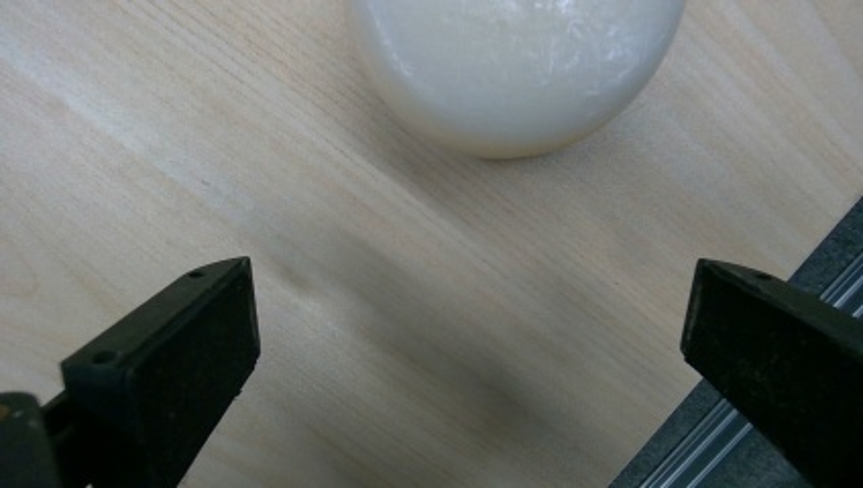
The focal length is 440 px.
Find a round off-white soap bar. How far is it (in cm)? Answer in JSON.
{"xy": [505, 76], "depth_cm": 7.8}
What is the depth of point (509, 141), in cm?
8.3
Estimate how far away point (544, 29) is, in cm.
7.7
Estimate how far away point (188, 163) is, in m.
0.118
